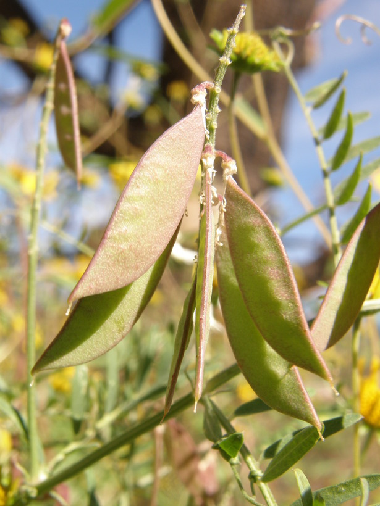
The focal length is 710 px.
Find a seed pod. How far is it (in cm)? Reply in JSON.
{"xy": [269, 282], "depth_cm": 8.2}
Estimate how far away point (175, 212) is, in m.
0.08
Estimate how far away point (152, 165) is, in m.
0.08
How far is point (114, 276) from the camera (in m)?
0.08
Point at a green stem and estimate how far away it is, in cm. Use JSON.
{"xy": [35, 258], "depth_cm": 11.8}
